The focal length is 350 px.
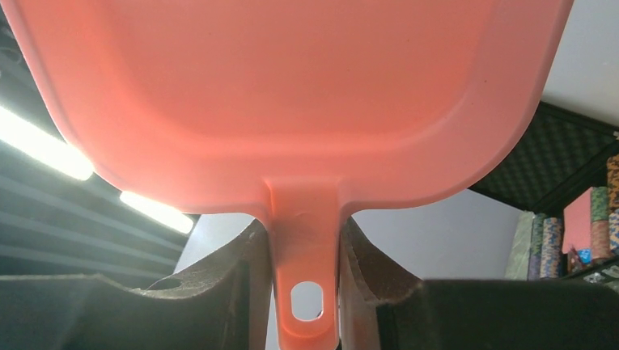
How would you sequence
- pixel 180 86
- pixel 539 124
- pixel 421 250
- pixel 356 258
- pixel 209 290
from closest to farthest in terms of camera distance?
1. pixel 209 290
2. pixel 356 258
3. pixel 180 86
4. pixel 539 124
5. pixel 421 250

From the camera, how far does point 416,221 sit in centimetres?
104.7

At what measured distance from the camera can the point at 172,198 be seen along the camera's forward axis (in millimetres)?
115

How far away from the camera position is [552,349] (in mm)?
29

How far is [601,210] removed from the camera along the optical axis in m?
0.56

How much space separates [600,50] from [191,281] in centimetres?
60.4

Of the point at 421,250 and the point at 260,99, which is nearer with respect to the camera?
the point at 260,99

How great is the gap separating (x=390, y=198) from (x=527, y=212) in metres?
1.00

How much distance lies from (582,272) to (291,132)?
0.67 m

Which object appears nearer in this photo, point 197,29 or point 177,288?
point 177,288

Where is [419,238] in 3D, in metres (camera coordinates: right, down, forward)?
(0.326, 0.187, 1.031)

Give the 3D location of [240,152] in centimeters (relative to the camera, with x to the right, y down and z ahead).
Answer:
(-2.4, -0.8, 12.4)

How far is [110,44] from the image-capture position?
10.7cm

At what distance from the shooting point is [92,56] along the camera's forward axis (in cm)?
10.5

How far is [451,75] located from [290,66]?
53 millimetres

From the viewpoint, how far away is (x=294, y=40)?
110 millimetres

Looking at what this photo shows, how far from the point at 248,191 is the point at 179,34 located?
0.05 metres

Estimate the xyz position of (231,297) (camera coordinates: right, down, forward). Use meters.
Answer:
(-0.016, 0.025, 0.072)

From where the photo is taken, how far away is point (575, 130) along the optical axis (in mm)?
590

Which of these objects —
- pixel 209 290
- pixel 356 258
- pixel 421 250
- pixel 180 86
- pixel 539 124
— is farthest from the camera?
pixel 421 250

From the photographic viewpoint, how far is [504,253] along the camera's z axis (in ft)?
3.26

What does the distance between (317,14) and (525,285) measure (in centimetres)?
9.7

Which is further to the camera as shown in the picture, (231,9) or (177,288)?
(231,9)
